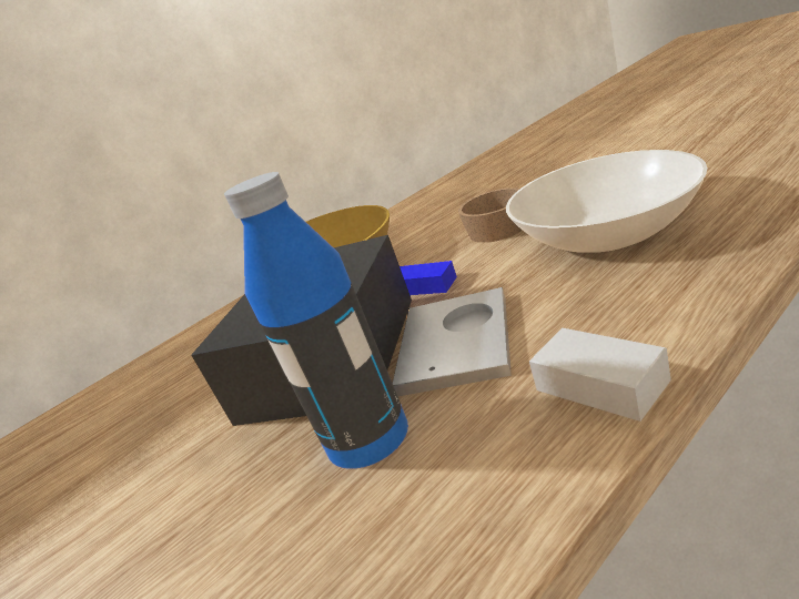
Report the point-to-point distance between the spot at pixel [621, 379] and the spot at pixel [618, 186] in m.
0.31
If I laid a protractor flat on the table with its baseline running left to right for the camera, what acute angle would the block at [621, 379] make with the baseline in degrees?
46
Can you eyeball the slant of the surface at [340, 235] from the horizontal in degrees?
49
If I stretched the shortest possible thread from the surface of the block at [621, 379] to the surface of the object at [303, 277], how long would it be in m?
0.08
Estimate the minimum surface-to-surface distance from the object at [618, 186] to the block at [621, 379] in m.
0.11
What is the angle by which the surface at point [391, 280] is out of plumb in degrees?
0
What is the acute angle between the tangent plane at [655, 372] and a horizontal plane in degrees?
89
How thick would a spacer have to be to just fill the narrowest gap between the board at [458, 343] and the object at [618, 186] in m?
0.05
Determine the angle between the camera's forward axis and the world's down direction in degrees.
65
